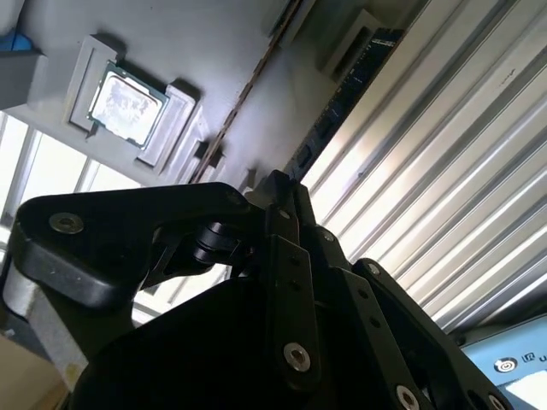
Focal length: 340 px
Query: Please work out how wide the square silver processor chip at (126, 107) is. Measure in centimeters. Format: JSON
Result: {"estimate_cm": 3.6}
